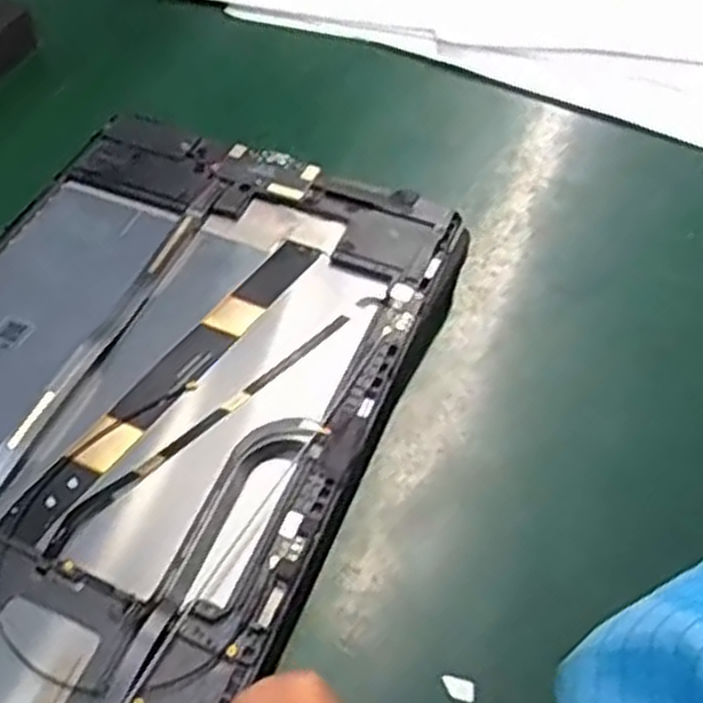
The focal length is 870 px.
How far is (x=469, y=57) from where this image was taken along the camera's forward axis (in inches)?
17.25

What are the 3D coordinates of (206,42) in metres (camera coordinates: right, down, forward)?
(-0.075, -0.157, 0.433)

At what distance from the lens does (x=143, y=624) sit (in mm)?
217

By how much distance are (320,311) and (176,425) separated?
6.7cm

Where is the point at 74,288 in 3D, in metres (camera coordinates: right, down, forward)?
(-0.095, -0.022, 0.286)

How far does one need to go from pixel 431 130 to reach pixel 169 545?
0.246m

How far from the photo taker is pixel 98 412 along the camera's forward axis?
0.256m

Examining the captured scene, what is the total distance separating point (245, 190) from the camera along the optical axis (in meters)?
0.322

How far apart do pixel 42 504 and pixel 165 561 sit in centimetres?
3.9

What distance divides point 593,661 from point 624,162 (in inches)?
9.85

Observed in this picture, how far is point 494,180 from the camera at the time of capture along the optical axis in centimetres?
38.4

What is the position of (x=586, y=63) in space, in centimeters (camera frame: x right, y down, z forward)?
(11.3, -14.2, 44.7)

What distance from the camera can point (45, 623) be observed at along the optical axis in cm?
21.3

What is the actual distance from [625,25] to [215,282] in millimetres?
282

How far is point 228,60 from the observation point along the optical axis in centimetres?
42.7

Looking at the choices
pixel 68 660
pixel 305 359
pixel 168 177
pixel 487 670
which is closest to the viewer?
pixel 68 660

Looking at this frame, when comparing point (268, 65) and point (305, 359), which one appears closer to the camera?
point (305, 359)

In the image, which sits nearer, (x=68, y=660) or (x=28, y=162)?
(x=68, y=660)

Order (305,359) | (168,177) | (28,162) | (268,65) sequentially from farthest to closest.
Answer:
(268,65) > (28,162) > (168,177) > (305,359)

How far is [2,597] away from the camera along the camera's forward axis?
0.216m

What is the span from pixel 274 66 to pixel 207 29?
0.147 feet

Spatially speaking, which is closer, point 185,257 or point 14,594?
point 14,594

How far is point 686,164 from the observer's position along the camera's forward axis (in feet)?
1.304
